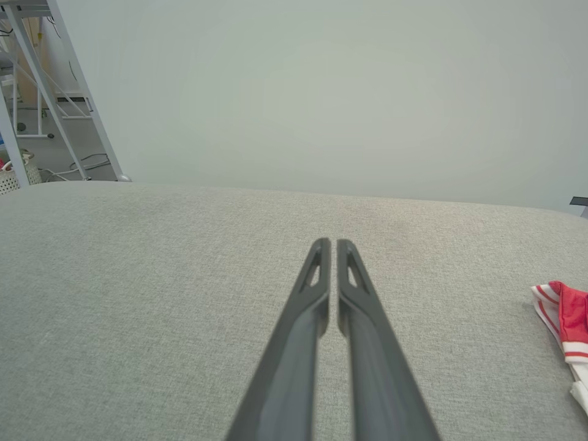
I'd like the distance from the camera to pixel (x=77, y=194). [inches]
around 21.7 inches
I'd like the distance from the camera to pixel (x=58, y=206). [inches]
around 20.2 inches
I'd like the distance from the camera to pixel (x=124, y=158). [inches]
around 34.5 inches
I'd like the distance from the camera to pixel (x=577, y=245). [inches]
around 14.0 inches
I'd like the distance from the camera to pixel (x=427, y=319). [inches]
around 10.8 inches
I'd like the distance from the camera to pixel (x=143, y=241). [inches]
around 15.9 inches
